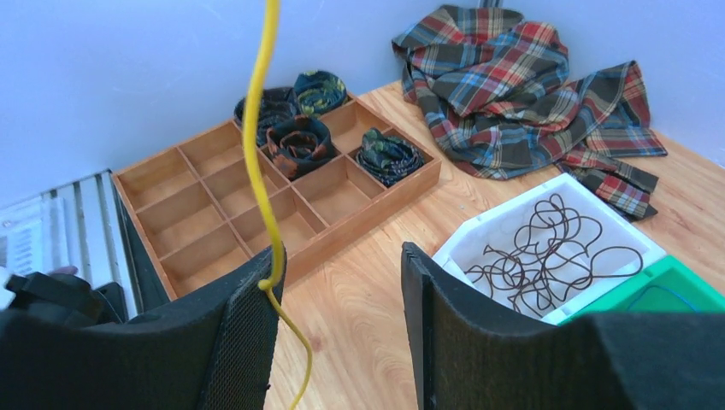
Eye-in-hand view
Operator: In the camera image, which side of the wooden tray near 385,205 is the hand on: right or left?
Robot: left
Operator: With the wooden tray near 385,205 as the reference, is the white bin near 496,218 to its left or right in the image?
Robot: right
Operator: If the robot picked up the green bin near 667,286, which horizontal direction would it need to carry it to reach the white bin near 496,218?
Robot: left
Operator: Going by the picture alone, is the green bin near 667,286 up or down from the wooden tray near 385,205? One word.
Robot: down
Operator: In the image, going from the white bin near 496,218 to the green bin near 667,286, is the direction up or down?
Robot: down
